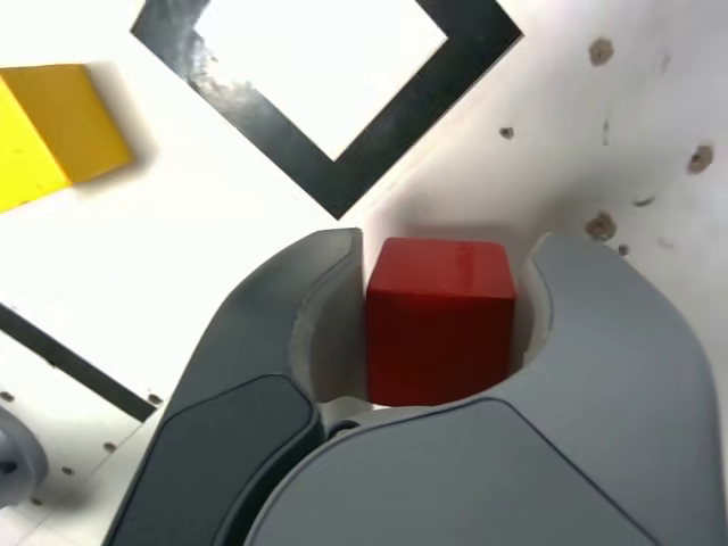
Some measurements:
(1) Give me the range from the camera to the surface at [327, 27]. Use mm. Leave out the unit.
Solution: 157
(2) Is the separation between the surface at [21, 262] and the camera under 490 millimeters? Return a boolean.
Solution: True
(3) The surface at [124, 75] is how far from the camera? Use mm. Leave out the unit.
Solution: 174
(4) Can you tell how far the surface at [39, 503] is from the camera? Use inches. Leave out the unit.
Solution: 13.1
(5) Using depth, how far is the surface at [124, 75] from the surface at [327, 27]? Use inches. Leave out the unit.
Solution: 3.3
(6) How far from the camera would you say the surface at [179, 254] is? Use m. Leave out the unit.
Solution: 0.211
